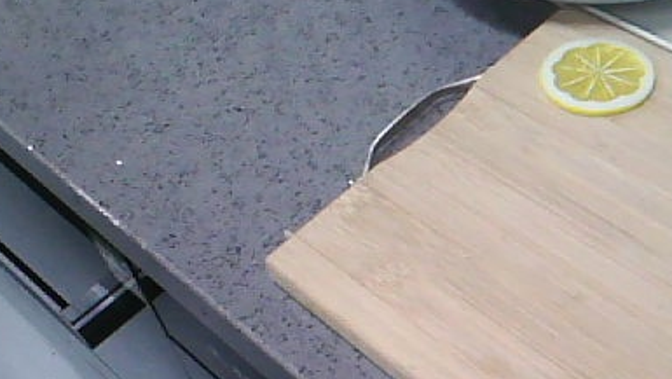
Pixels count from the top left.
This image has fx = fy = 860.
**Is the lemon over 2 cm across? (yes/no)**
Yes

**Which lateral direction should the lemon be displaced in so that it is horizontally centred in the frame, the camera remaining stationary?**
Left

